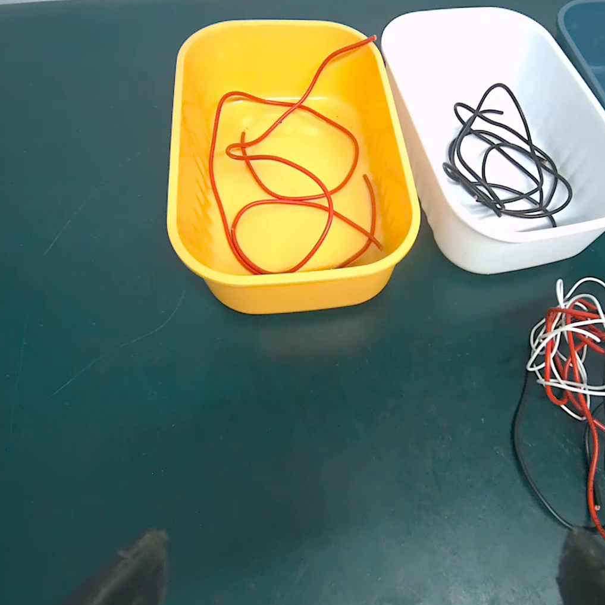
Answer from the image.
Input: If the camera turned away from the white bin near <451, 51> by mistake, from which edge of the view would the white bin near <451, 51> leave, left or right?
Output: Right
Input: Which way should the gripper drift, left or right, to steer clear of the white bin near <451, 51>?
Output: Left
